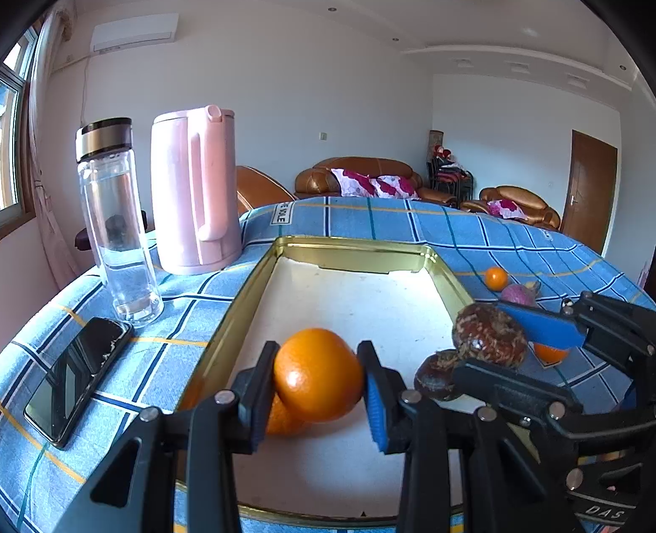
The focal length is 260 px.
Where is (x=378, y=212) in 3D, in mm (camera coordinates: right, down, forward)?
(92, -98, 453)

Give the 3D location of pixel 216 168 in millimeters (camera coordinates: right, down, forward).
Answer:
(-118, -106, 242)

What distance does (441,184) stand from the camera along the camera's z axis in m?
3.633

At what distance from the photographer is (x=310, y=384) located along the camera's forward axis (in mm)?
82

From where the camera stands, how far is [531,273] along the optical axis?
0.372 metres

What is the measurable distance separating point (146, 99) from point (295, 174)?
69.79 inches

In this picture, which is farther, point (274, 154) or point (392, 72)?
point (392, 72)

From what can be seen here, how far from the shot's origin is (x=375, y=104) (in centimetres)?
300.8

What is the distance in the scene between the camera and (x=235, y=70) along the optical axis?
180.4 centimetres

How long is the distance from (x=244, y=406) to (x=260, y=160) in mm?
2644

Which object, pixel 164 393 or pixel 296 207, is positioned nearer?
pixel 164 393

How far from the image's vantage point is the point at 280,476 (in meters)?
0.104

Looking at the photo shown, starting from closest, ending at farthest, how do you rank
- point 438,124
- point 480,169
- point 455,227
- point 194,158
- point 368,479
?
1. point 368,479
2. point 194,158
3. point 455,227
4. point 480,169
5. point 438,124

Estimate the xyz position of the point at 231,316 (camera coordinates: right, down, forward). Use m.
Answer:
(-0.070, 0.036, 0.175)

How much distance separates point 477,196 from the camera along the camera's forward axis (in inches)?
145.60

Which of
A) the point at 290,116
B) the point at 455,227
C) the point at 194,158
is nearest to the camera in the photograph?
the point at 194,158

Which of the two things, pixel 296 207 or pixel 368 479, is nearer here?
pixel 368 479

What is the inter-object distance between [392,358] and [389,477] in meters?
0.103

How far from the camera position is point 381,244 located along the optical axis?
0.310 metres

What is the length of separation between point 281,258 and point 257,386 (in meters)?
0.245

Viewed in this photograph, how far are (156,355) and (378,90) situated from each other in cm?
386.7

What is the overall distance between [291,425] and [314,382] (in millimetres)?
57

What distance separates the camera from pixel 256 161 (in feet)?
7.721
